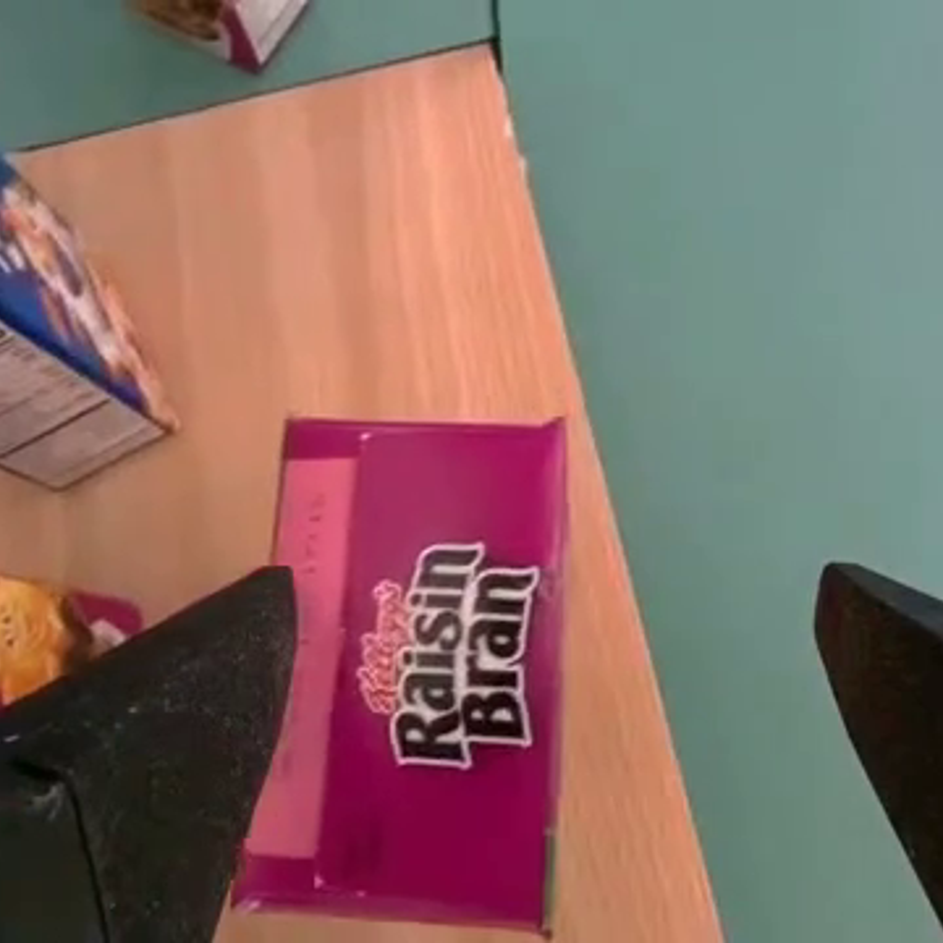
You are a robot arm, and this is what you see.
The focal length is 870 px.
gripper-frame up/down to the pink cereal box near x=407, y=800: down 2.5 centimeters
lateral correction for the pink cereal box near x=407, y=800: left 2.2 centimeters
